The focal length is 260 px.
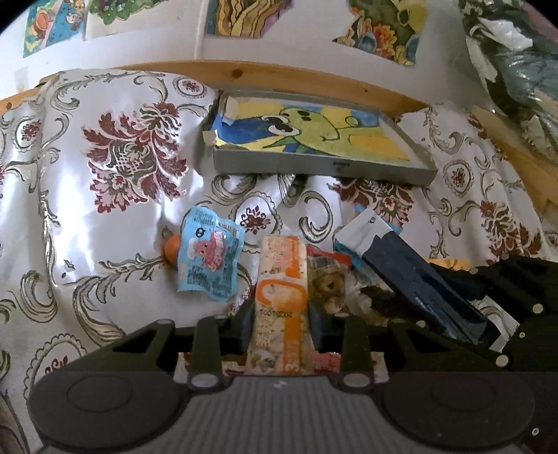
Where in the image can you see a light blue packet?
[209, 255]

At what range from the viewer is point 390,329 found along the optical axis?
90 mm

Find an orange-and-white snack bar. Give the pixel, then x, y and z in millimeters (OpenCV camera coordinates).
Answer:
[281, 279], at (0, 23, 162)

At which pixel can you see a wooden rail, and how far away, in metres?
(244, 75), 0.437 metres

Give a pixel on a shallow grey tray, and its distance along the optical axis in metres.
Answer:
(324, 167), 0.330 metres

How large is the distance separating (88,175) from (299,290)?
251 millimetres

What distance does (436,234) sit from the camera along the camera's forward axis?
0.342 meters

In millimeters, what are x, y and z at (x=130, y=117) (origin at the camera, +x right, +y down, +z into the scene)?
(-207, -172, 280)

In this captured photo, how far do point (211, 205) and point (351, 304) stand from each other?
0.656ft

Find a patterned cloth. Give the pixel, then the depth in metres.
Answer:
(105, 209), 0.225 metres

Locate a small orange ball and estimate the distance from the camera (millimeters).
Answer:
[172,249], 232 millimeters

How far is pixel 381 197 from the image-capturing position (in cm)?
33.6

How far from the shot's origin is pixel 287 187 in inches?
13.03

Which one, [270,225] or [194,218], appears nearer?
[194,218]

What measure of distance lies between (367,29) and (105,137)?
1.982 feet

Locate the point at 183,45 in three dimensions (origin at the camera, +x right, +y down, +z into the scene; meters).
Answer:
(-0.215, -0.430, 0.413)

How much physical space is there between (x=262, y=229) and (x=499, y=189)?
384mm

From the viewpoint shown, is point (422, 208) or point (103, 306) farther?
point (422, 208)

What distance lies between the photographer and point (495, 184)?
311mm

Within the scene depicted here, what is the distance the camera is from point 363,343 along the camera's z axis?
79 millimetres

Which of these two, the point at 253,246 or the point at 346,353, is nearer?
the point at 346,353

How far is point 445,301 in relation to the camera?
15.2cm

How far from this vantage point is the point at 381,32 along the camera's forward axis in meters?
0.444
